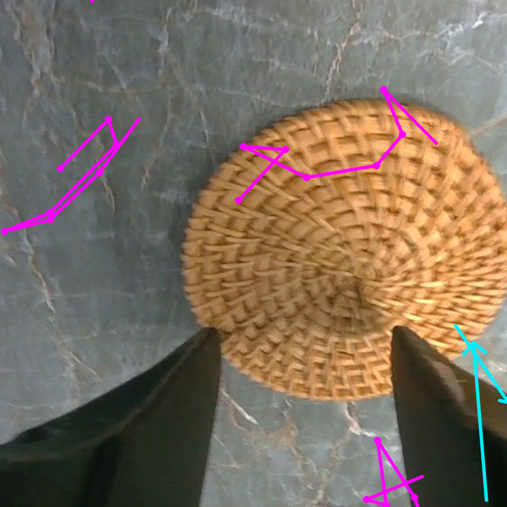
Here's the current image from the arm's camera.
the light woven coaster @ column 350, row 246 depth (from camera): 0.140 metres
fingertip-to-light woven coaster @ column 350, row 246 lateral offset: 0.014 metres right
